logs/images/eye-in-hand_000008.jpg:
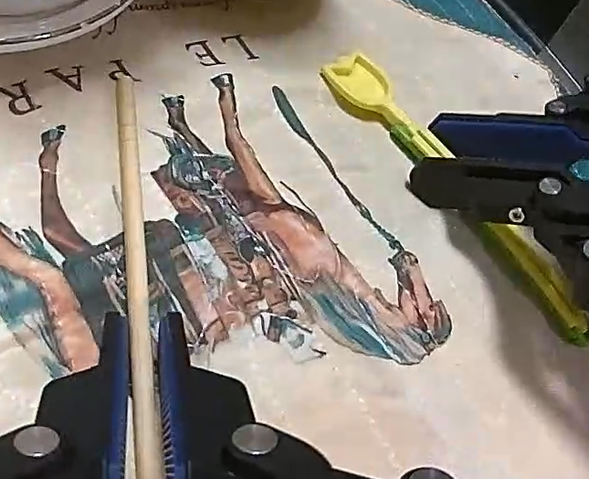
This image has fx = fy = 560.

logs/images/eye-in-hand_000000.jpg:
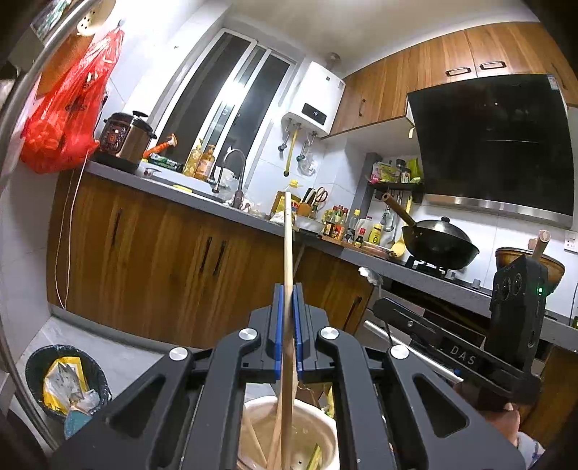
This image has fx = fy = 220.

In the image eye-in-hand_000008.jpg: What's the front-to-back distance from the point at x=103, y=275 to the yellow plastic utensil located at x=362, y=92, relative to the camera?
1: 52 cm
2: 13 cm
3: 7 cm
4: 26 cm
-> 3
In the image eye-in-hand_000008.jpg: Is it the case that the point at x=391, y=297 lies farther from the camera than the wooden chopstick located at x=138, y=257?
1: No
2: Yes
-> 2
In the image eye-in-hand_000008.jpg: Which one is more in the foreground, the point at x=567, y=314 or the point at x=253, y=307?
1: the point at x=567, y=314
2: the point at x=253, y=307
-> 2
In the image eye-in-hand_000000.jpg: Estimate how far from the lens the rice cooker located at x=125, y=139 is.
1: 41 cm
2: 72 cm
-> 2
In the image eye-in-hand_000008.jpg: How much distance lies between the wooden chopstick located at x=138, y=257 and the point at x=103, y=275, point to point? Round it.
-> 1 cm
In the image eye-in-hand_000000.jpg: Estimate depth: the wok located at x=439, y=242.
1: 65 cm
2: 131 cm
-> 1
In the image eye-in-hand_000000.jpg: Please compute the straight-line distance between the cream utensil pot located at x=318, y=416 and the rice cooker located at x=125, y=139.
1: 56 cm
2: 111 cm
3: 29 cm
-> 2
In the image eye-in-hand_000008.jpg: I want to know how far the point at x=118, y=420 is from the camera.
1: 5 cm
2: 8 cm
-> 2
